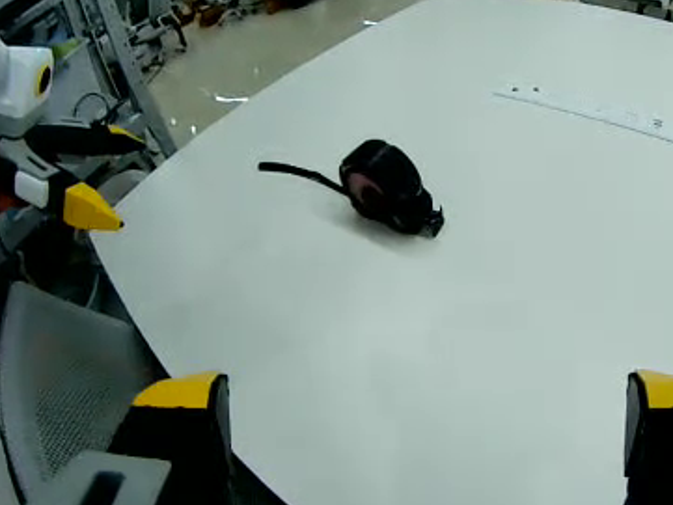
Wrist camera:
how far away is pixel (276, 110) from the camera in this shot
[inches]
It's about 26.3 in away.
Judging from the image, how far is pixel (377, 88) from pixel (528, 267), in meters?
Close to 0.430 m.
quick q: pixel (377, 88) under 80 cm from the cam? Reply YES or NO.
YES.
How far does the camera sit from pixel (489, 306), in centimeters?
Maybe 32.0 cm.
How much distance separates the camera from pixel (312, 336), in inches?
Roughly 14.0 in.
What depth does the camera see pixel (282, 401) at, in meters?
0.321 m or so.
